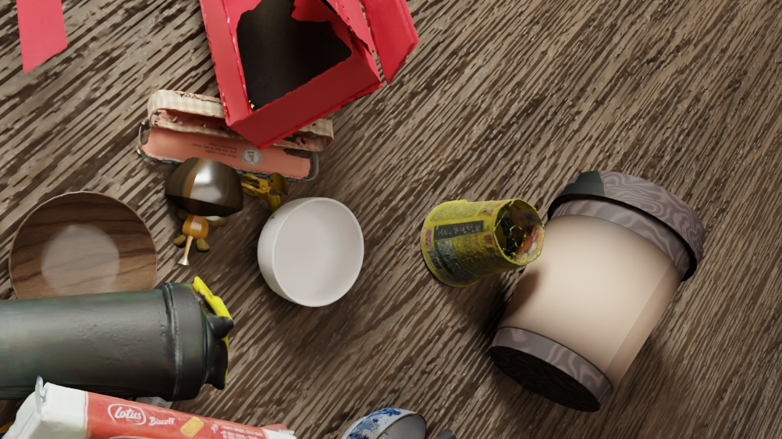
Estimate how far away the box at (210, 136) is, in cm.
67.9
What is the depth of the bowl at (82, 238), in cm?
60.5
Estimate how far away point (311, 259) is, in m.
0.664
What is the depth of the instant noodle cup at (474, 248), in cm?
76.9
